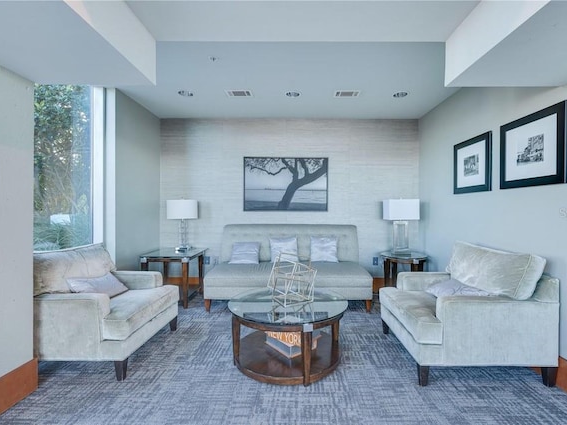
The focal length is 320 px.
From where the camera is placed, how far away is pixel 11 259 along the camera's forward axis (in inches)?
82.0

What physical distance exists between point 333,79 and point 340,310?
7.73 ft

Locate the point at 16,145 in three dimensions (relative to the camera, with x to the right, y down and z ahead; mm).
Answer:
(-1735, -436, 2122)

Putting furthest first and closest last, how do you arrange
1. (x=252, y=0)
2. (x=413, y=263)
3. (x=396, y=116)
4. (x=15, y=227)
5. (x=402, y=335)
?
(x=396, y=116) > (x=413, y=263) > (x=402, y=335) > (x=15, y=227) > (x=252, y=0)

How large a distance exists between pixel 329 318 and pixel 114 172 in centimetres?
300

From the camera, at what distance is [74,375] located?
2466 millimetres

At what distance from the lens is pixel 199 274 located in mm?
4671

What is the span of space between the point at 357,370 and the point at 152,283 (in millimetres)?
2065

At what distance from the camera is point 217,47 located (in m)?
2.72

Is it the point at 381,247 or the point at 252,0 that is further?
the point at 381,247

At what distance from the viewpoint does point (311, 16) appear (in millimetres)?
1831

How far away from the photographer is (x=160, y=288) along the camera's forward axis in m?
3.08

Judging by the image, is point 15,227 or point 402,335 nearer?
point 15,227

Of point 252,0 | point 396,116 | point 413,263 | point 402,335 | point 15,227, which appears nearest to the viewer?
point 252,0

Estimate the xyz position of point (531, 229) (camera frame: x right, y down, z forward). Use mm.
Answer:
(1971, 135, 2431)

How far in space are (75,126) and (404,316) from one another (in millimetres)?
3741

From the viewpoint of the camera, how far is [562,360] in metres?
2.14

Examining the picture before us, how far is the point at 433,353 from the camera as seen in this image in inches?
85.9

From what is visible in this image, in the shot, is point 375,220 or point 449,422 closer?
point 449,422

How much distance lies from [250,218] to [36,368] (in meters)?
3.12

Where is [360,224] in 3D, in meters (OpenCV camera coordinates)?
(1.21, 0.19, 4.88)

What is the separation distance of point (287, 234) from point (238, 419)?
293 cm

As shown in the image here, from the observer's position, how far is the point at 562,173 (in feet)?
7.02
